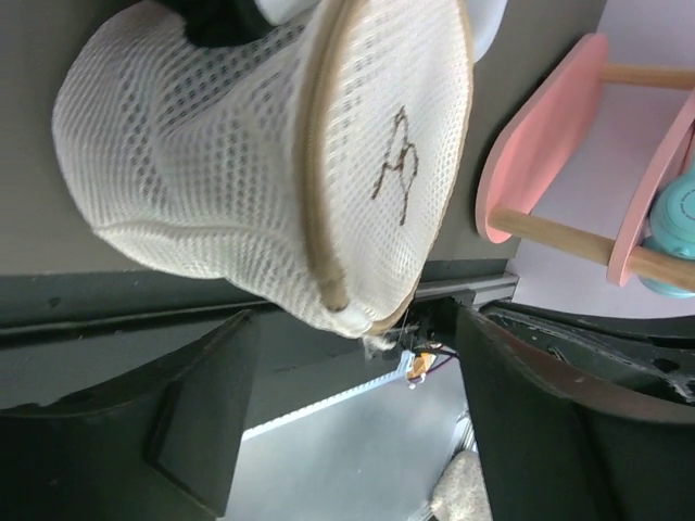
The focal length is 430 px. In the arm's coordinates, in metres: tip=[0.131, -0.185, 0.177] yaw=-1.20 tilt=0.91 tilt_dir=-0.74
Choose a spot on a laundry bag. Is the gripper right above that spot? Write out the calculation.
Laundry bag: at (283, 165)
Where the gripper would land: (345, 310)
Error right in the image ≈ -0.009 m
Error up in the image ≈ 0.052 m
Image right, in the arm's axes = (cos(yaw), sin(yaw)) = (cos(-1.20), sin(-1.20)) = (0.362, -0.932)
Image up, in the arm's axes = (-sin(yaw), cos(yaw)) = (0.932, 0.362)
Move = error right × image right + error up × image up = -0.009 × (0.362, -0.932) + 0.052 × (0.932, 0.362) = (0.045, 0.027) m
Target = tip + move = (0.131, -0.185) + (0.045, 0.027) = (0.176, -0.158) m
Length of the move = √(0.045² + 0.027²) = 0.052 m
Lined up (within 0.02 m)? 0.052 ≥ 0.02, so no
